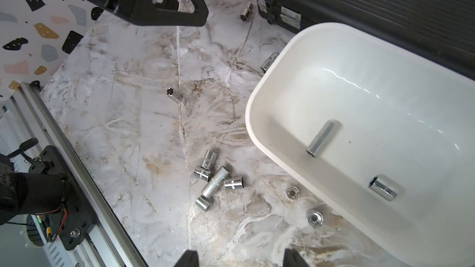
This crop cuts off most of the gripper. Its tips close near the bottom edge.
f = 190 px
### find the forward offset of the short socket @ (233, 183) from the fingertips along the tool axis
6.1 in.

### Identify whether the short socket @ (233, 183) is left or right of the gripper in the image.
Left.

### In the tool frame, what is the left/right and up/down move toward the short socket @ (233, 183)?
0.5 in left, 2.6 in down.

